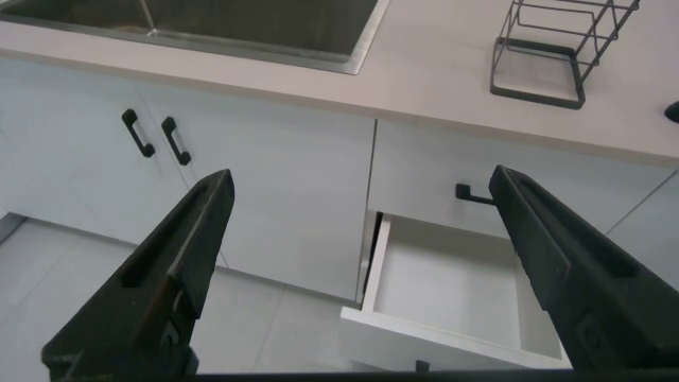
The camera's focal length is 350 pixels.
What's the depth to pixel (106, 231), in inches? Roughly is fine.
38 in.
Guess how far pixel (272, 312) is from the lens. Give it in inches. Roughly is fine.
38 in.
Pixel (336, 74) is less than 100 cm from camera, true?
Yes.
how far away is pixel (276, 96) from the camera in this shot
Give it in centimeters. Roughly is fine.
43 cm.
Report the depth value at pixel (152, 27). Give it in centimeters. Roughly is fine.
80 cm.
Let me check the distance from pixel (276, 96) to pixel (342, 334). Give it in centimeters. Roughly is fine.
38 cm.
